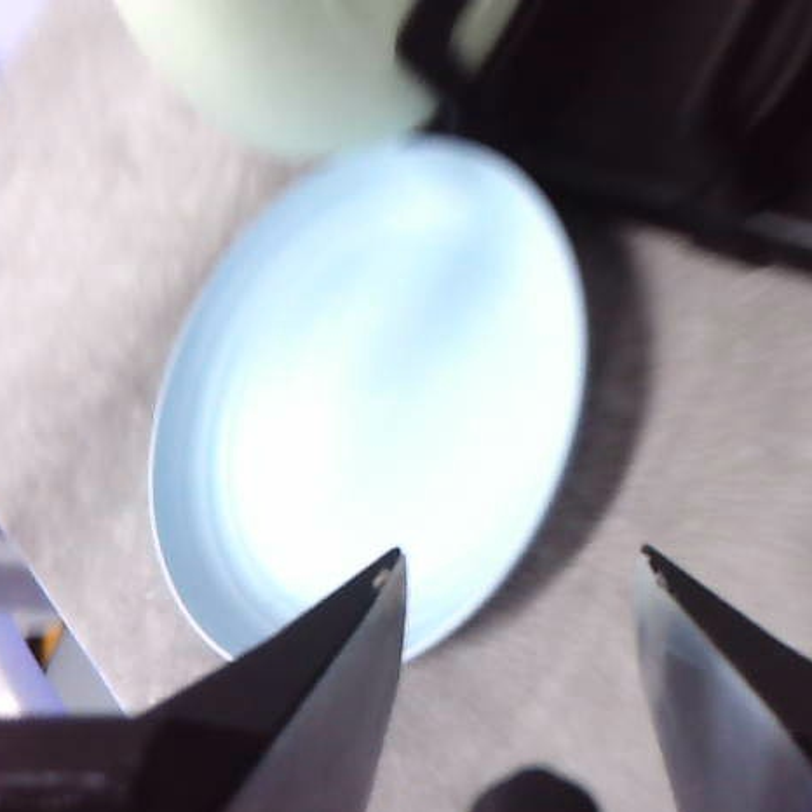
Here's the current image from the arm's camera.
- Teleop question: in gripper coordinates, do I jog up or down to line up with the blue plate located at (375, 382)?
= down
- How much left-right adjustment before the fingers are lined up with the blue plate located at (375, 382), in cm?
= 5.9 left
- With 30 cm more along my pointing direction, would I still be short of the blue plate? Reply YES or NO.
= NO
